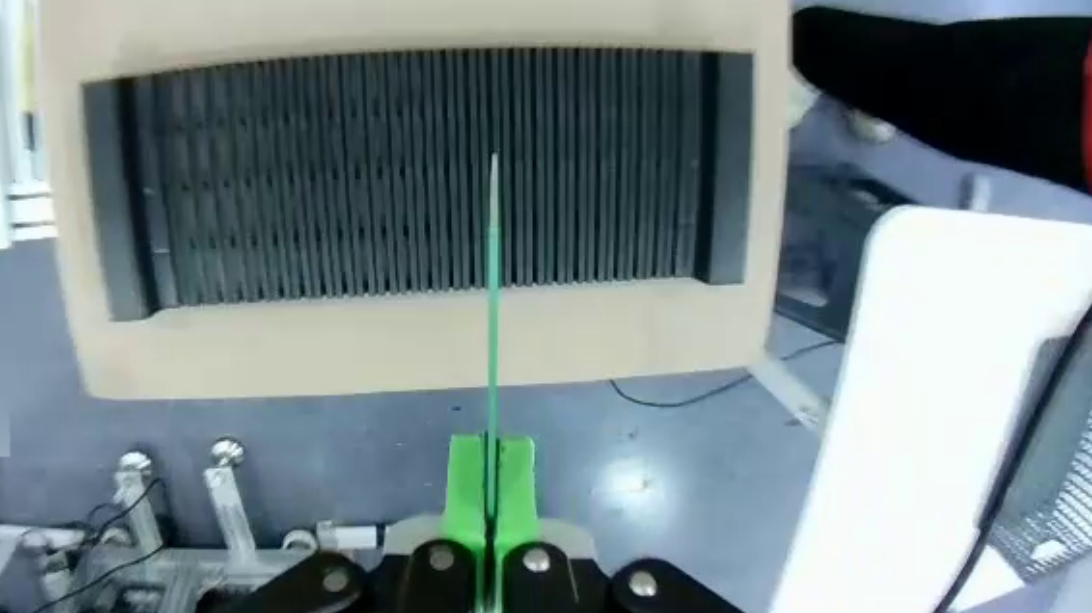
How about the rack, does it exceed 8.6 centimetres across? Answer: yes
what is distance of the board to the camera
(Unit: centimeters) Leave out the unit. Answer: 49.2
